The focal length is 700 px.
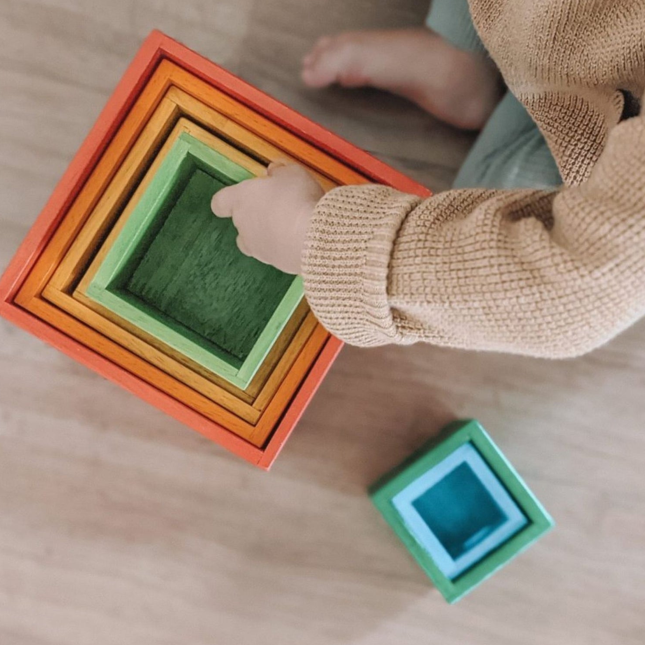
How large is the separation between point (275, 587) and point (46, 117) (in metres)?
0.50

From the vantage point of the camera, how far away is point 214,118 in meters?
0.49

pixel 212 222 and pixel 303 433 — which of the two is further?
pixel 303 433

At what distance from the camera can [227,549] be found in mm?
683

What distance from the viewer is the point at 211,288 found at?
512mm

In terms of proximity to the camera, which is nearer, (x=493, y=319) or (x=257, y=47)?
(x=493, y=319)

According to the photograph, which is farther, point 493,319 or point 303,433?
point 303,433

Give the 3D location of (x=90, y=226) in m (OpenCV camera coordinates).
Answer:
(-0.16, -0.07, 0.49)

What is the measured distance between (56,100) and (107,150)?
0.75 ft

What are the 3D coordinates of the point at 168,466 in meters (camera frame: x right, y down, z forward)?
(-0.15, 0.14, 0.68)

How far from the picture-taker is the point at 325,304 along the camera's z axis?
43cm

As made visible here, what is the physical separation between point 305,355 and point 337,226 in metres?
0.11

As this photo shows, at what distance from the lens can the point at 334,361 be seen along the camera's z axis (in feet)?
2.20

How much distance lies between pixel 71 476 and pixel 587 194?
538 mm

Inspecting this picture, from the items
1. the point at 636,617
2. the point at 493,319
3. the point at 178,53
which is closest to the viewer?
the point at 493,319

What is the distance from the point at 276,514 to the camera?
686 mm

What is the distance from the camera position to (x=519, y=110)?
61 centimetres

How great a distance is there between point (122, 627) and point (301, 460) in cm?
23

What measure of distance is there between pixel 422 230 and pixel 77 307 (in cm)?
24

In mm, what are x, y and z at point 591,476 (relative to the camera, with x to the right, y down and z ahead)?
(267, 152, 696)

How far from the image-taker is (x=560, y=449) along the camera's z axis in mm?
694

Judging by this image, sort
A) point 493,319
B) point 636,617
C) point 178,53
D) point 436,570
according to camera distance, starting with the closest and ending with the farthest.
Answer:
point 493,319 < point 178,53 < point 436,570 < point 636,617

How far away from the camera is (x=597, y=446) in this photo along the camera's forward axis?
696mm
